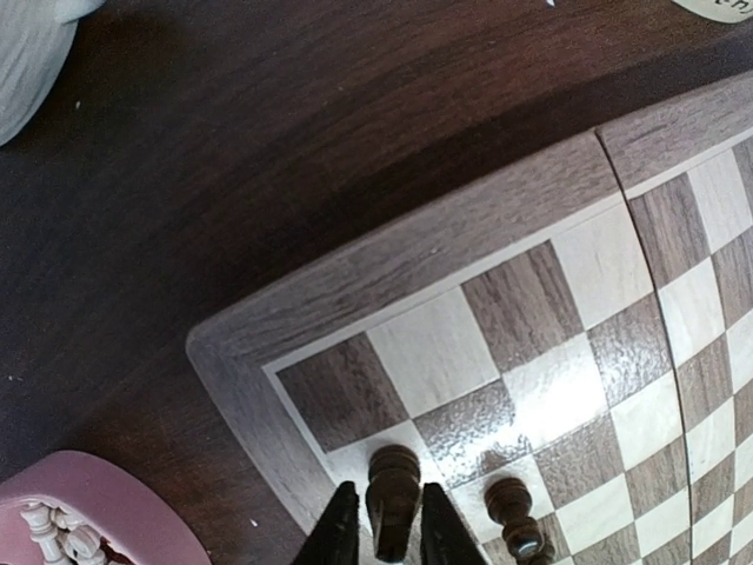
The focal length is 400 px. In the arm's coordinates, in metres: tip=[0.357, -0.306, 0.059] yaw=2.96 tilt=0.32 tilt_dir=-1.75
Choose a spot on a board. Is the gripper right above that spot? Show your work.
Board: pixel (535, 394)
Going straight down, the gripper lands at: (391, 499)
Gap right in the picture ≈ 0.045 m
Gap up in the picture ≈ 0.019 m
Picture right, in the arm's axes = (cos(yaw), sin(yaw)) = (cos(2.96), sin(2.96)) = (-0.984, 0.181)
Picture up, in the arm's axes = (-sin(yaw), cos(yaw)) = (-0.181, -0.984)
Move = gap right · picture right + gap up · picture up = 0.045 · (-0.984, 0.181) + 0.019 · (-0.181, -0.984) = (-0.048, -0.011) m
Goal = tip + move = (0.357, -0.306) + (-0.048, -0.011) = (0.309, -0.317) m
Distance to move = √((-0.048)² + (-0.011)²) = 0.049 m
Lined up (within 0.02 m)? 0.049 ≥ 0.02, so no
